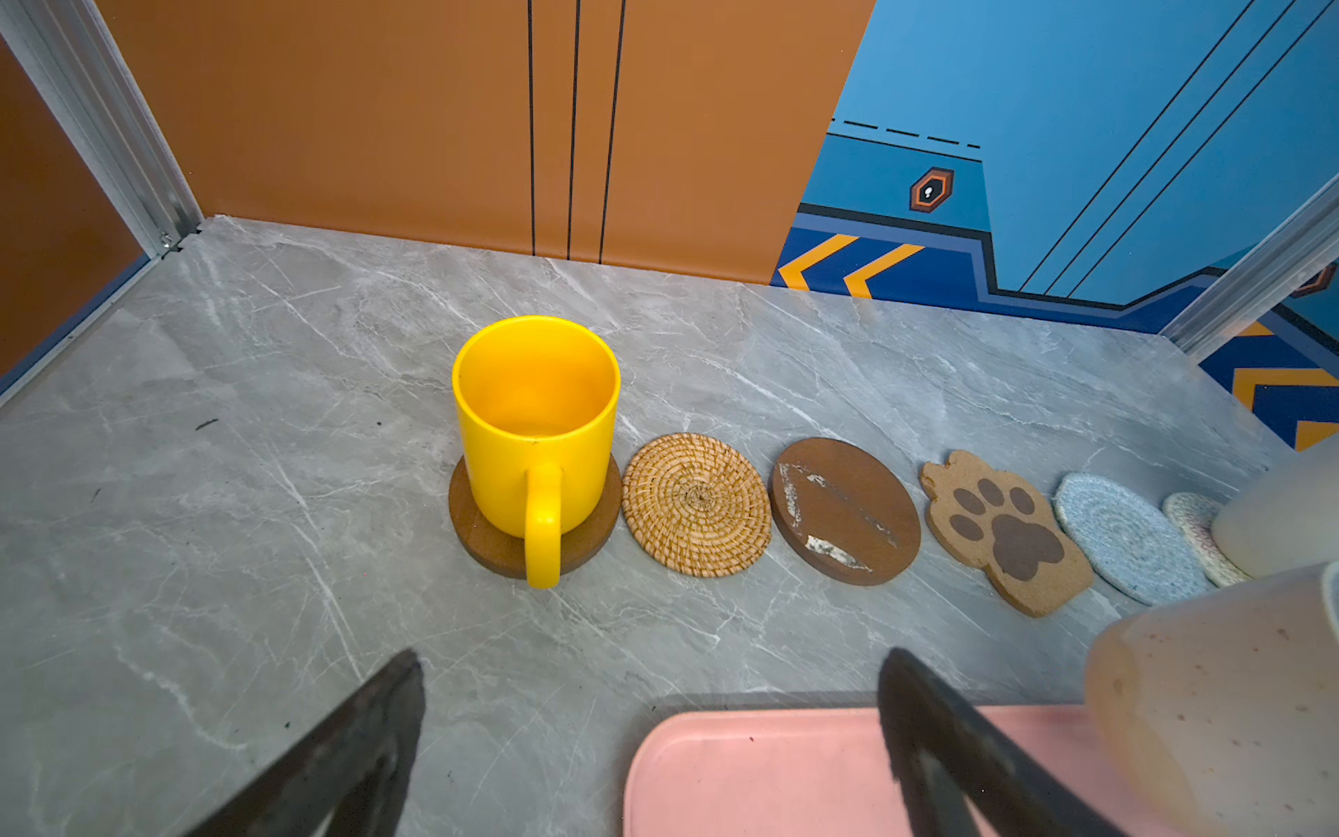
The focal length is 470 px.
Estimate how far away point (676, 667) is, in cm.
26.0
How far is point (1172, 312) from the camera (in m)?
0.633
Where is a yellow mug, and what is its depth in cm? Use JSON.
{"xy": [537, 381], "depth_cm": 27.9}
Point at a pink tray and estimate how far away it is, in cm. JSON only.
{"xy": [783, 771], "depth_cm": 23.5}
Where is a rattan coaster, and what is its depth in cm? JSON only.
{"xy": [694, 495], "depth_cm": 32.8}
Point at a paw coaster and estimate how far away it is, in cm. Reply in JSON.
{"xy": [992, 521], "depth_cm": 35.6}
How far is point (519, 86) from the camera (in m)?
0.409
